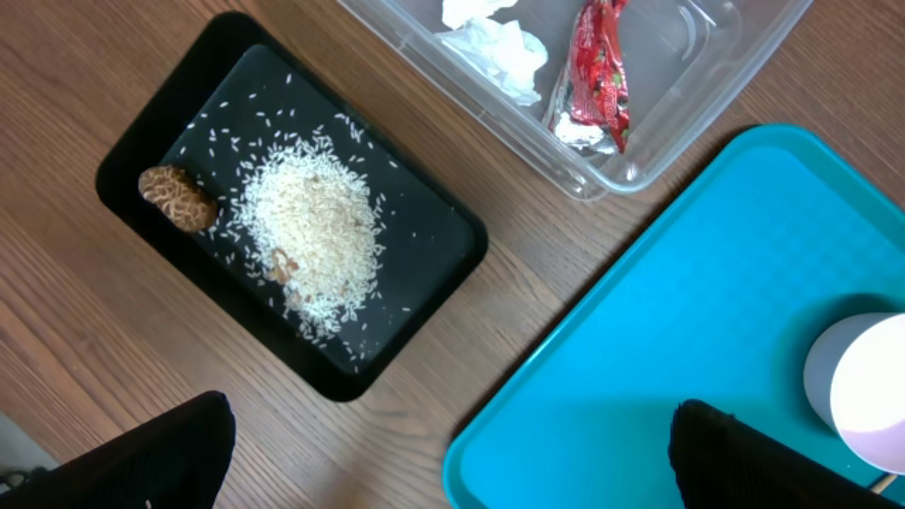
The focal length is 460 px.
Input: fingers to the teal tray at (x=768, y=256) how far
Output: 37.9 centimeters
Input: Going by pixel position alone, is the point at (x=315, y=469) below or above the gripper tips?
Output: below
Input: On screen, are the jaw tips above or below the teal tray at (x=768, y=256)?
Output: below
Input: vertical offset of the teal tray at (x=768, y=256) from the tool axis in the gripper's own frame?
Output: down: 9.1 centimeters
